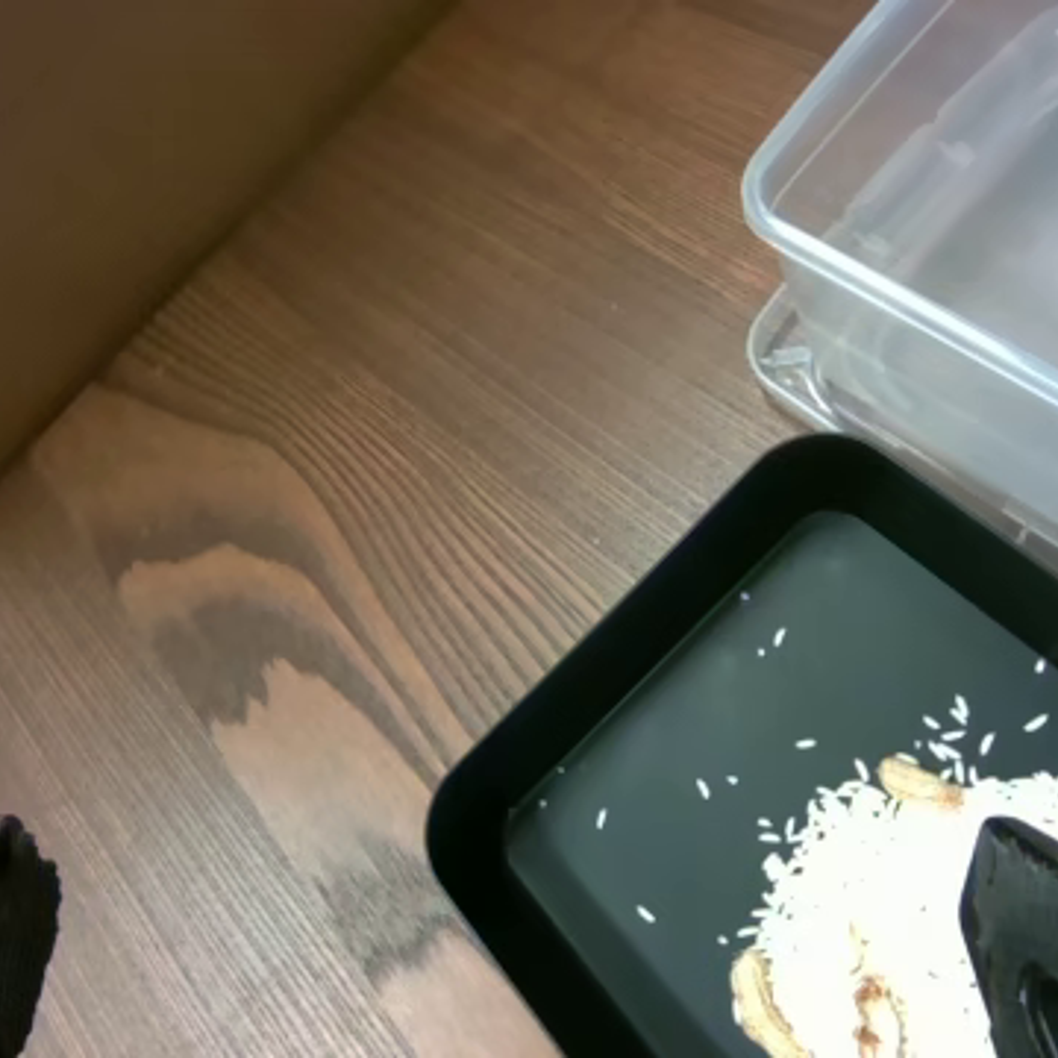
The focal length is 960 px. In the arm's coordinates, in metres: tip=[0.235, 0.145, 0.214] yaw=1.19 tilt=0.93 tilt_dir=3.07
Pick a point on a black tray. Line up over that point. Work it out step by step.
Black tray: pixel (839, 556)
Going straight down, the gripper lands at: (779, 927)
Offset right in the picture ≈ 0.030 m
Offset up in the picture ≈ 0.116 m
Picture right, in the arm's axes = (cos(yaw), sin(yaw)) = (cos(1.19), sin(1.19)) = (0.372, 0.928)
Picture up, in the arm's axes = (-sin(yaw), cos(yaw)) = (-0.928, 0.372)
Move = offset right × picture right + offset up × picture up = 0.030 × (0.372, 0.928) + 0.116 × (-0.928, 0.372) = (-0.096, 0.071) m
Target = tip + move = (0.235, 0.145) + (-0.096, 0.071) = (0.139, 0.216) m
Distance to move = √((-0.096)² + 0.071²) = 0.119 m
Lined up before the move (within 0.02 m)? 0.119 ≥ 0.02, so no
